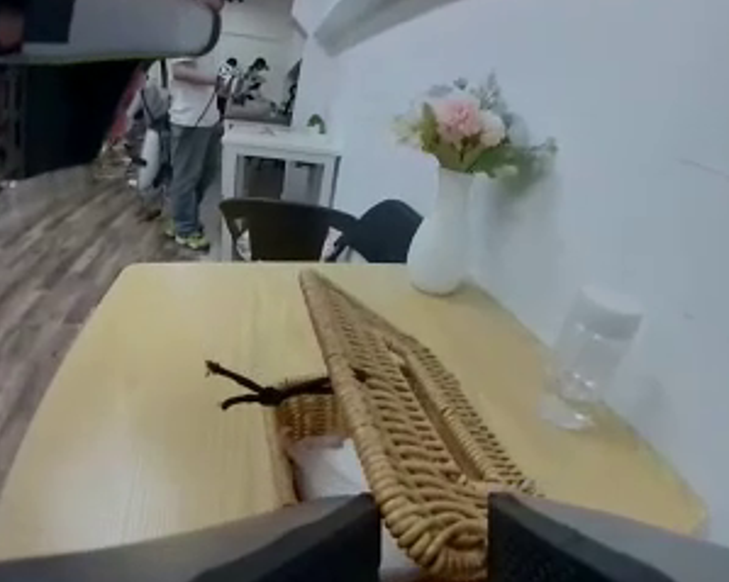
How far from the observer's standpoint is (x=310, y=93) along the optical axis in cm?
275.3

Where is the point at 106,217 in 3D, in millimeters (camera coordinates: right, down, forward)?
(-2018, -582, 2672)

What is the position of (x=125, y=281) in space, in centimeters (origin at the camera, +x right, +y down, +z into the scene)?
(-36.5, -1.9, 53.4)

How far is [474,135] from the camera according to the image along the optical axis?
45.4 centimetres

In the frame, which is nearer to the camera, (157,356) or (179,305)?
(157,356)

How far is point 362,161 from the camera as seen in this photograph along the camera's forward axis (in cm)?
151.8

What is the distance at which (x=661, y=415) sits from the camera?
0.305 metres

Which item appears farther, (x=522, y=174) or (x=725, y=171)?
(x=522, y=174)

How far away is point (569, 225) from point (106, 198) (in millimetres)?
3800

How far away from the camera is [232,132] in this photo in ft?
6.556

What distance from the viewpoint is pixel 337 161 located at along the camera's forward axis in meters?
1.947

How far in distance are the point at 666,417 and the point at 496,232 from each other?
1.361 feet

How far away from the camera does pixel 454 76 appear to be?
79.0 centimetres

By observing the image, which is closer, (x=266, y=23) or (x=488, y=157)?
(x=488, y=157)

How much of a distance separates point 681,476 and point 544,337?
269 millimetres

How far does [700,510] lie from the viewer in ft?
0.765

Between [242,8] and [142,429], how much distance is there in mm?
5707

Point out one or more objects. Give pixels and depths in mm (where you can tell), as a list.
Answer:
- vase [447,237]: 577 mm
- dark tie [266,393]
- table [123,420]: 306 mm
- lid [384,383]
- glass [591,356]
